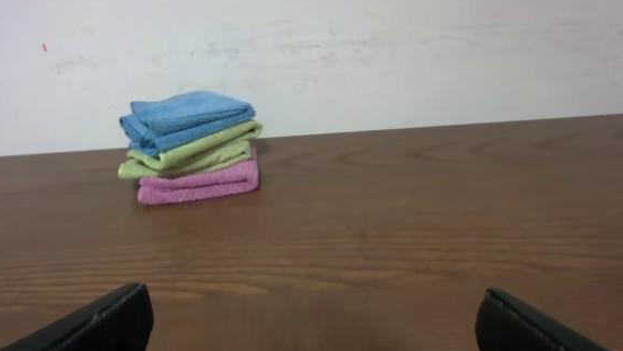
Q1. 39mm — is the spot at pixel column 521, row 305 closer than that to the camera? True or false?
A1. False.

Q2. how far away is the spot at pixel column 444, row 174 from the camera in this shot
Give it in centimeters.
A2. That's 48.1cm.

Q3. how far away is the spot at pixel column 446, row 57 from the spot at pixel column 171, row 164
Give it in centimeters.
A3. 48.2cm

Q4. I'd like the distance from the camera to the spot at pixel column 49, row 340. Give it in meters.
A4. That's 0.062m.

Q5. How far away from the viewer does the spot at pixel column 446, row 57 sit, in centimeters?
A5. Maybe 61.2cm.

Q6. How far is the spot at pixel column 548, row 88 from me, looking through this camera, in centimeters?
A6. About 63.2cm.

